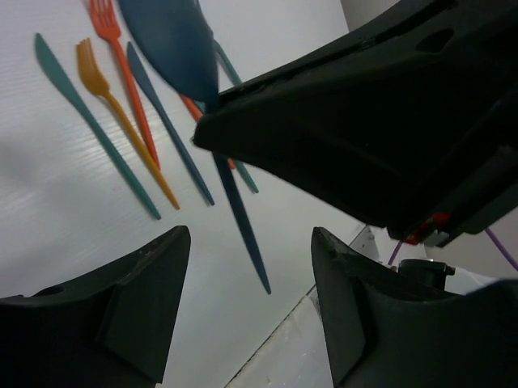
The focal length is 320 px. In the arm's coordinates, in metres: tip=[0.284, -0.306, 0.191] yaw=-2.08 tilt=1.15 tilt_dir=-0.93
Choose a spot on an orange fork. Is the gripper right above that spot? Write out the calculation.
Orange fork: at (103, 23)
Where the gripper would land: (113, 232)
Gap right in the picture ≈ -0.022 m
Gap up in the picture ≈ 0.193 m
Picture right, in the arm's axes = (cos(yaw), sin(yaw)) = (cos(-2.08), sin(-2.08)) = (-0.487, -0.873)
Picture up, in the arm's axes = (-sin(yaw), cos(yaw)) = (0.873, -0.487)
Move = gap right · picture right + gap up · picture up = -0.022 · (-0.487, -0.873) + 0.193 · (0.873, -0.487) = (0.179, -0.075) m
Goal = tip + move = (0.284, -0.306) + (0.179, -0.075) = (0.463, -0.381) m
Distance to move = √(0.179² + (-0.075)²) = 0.194 m
Lined up (within 0.02 m)? 0.194 ≥ 0.02, so no
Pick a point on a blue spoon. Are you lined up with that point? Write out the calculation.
Blue spoon: at (170, 30)
Where the gripper would land: (113, 232)
Gap right in the picture ≈ -0.061 m (measured in the arm's xy plane; from this camera angle, the point appears right of the landing spot)
Gap up in the picture ≈ 0.055 m
Picture right, in the arm's axes = (cos(yaw), sin(yaw)) = (cos(-2.08), sin(-2.08)) = (-0.487, -0.873)
Picture up, in the arm's axes = (-sin(yaw), cos(yaw)) = (0.873, -0.487)
Move = gap right · picture right + gap up · picture up = -0.061 · (-0.487, -0.873) + 0.055 · (0.873, -0.487) = (0.078, 0.026) m
Goal = tip + move = (0.284, -0.306) + (0.078, 0.026) = (0.362, -0.280) m
Distance to move = √(0.078² + 0.026²) = 0.082 m
Lined up (within 0.02 m)? 0.082 ≥ 0.02, so no
